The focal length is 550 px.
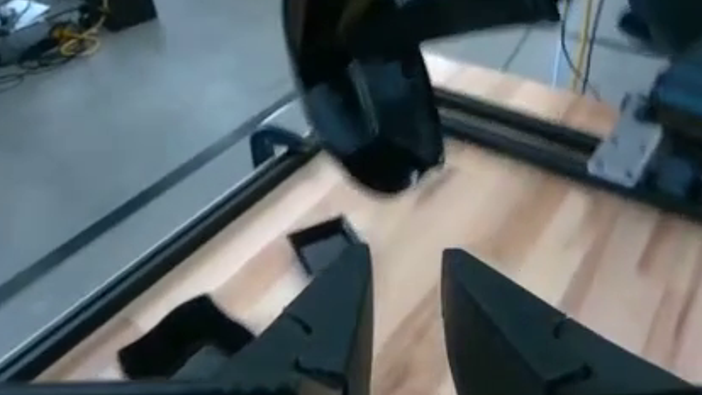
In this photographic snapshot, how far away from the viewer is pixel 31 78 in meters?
2.763

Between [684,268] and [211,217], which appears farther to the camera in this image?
[211,217]

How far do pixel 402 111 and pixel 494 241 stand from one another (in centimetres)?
32.6

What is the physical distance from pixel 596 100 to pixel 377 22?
22.20 inches

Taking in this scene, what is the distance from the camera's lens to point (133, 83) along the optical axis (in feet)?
8.782

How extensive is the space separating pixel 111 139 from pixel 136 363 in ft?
6.881

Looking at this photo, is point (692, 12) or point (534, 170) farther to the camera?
point (534, 170)

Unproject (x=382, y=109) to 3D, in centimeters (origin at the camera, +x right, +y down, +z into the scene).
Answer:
(1.4, -3.9, 24.2)

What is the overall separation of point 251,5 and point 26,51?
1269 millimetres

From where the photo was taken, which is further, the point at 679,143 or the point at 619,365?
the point at 679,143

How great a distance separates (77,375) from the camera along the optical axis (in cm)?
45.2

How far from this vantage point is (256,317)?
1.594 feet

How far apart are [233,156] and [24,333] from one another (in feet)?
3.061

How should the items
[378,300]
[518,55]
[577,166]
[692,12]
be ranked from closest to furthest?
[692,12] → [378,300] → [577,166] → [518,55]

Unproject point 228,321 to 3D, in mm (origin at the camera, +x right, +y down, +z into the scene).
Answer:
(-99, 99, 447)

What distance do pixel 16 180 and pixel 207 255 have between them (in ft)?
6.458

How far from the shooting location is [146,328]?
48.3cm

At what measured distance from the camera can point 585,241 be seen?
530mm

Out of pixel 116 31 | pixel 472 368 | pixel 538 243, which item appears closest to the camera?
pixel 472 368

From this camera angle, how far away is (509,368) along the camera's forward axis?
7.1cm

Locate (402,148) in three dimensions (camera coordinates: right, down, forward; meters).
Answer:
(0.023, -0.022, 0.244)

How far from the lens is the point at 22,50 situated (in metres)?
2.907

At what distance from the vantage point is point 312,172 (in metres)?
0.635
